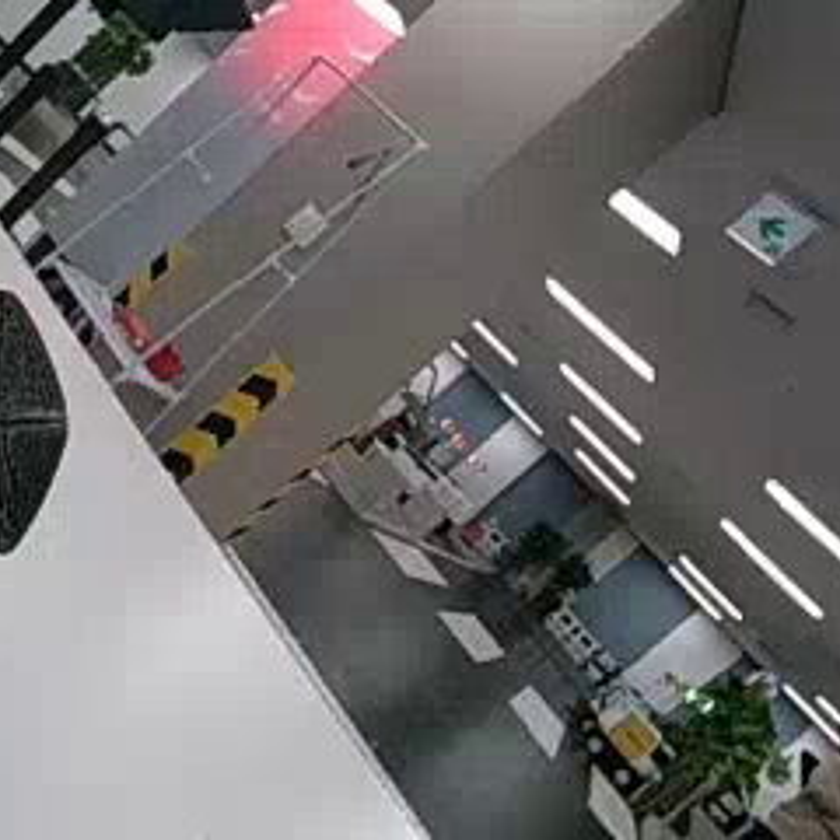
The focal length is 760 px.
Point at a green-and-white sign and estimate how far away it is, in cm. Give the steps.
Pixel: (775, 225)
Opposite edges: (753, 249), (795, 207)
Span in the image = √((795 - 753)² + (249 - 207)²) = 59 px
Actual span ≈ 22.5 cm
Depth = focal length × actual span / span in the image = 760 × 22.5 / 59 = 289.8 cm
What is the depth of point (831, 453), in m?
4.549
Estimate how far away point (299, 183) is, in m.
2.651
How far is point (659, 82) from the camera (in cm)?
257.0
